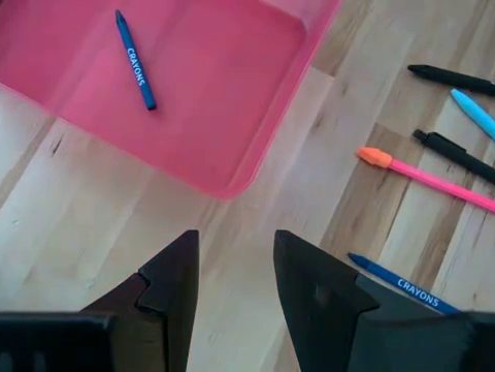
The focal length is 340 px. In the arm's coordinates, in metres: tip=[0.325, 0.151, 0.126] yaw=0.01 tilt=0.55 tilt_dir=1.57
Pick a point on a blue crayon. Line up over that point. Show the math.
Blue crayon: at (133, 60)
Spot straight below the gripper: (225, 252)
Gap right in the image ≈ -0.071 m
Gap up in the image ≈ 0.148 m
Image right, in the arm's axes = (cos(yaw), sin(yaw)) = (cos(0.01), sin(0.01)) = (1.000, 0.010)
Image up, in the arm's axes = (-sin(yaw), cos(yaw)) = (-0.010, 1.000)
Move = gap right · image right + gap up · image up = -0.071 · (1.000, 0.010) + 0.148 · (-0.010, 1.000) = (-0.072, 0.147) m
Goal = tip + move = (0.325, 0.151) + (-0.072, 0.147) = (0.253, 0.298) m
Length of the move = √((-0.072)² + 0.147²) = 0.164 m
Lined up before the move (within 0.02 m)? 0.164 ≥ 0.02, so no
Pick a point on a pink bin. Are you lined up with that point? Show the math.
Pink bin: at (220, 93)
Spot straight below the gripper: (225, 252)
Gap right in the image ≈ -0.003 m
Gap up in the image ≈ 0.124 m
Image right, in the arm's axes = (cos(yaw), sin(yaw)) = (cos(0.01), sin(0.01)) = (1.000, 0.010)
Image up, in the arm's axes = (-sin(yaw), cos(yaw)) = (-0.010, 1.000)
Move = gap right · image right + gap up · image up = -0.003 · (1.000, 0.010) + 0.124 · (-0.010, 1.000) = (-0.004, 0.124) m
Goal = tip + move = (0.325, 0.151) + (-0.004, 0.124) = (0.321, 0.275) m
Length of the move = √((-0.004)² + 0.124²) = 0.124 m
Lined up (within 0.02 m)? 0.124 ≥ 0.02, so no
